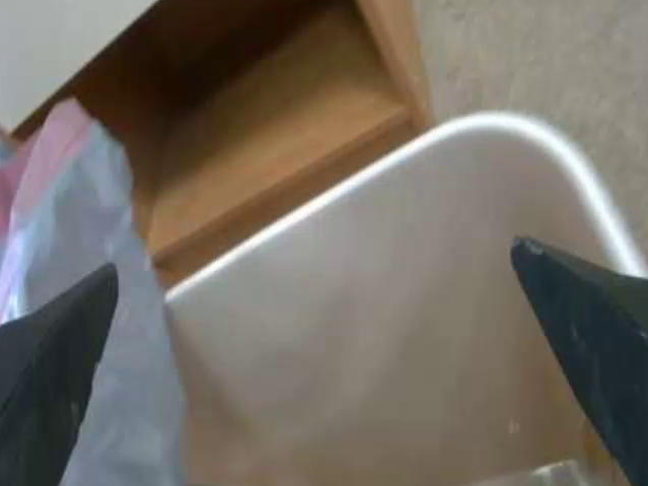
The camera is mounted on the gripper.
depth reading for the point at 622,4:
53.0 cm
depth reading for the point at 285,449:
36.0 cm
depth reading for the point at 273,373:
32.3 cm
